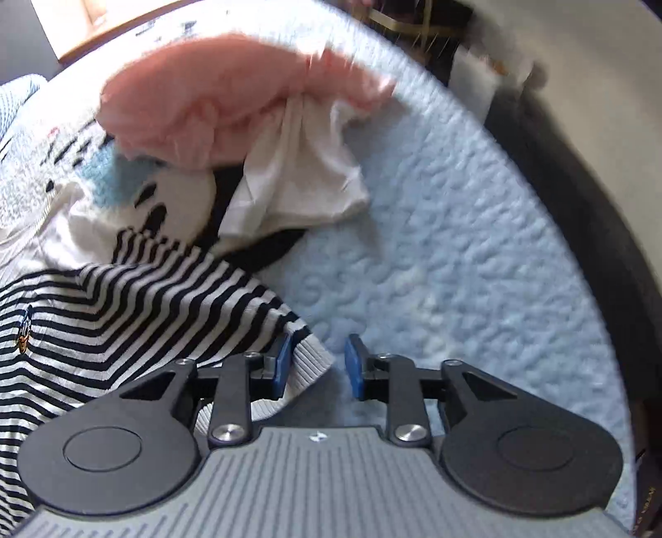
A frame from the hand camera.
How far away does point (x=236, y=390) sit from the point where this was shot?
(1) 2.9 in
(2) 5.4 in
1
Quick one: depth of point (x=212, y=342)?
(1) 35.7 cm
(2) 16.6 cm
2
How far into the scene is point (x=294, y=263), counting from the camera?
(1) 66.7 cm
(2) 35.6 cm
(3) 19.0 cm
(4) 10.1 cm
3
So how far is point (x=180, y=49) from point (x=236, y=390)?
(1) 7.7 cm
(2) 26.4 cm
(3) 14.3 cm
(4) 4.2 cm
2
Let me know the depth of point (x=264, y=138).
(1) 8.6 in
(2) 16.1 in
1
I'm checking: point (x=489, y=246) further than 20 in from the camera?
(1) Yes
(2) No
2
